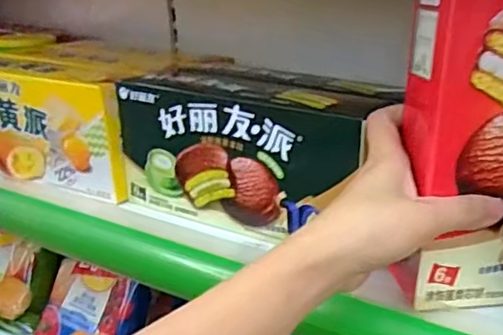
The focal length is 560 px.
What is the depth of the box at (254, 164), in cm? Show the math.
Endpoints: (120, 134), (358, 166)
True size ≈ 19.7 cm
Size in the image = √((358 − 120)² + (166 − 134)²) = 240 px
Distance = focal length × true size ÷ size in the image = 560 × 19.7 ÷ 240 = 46.0 cm
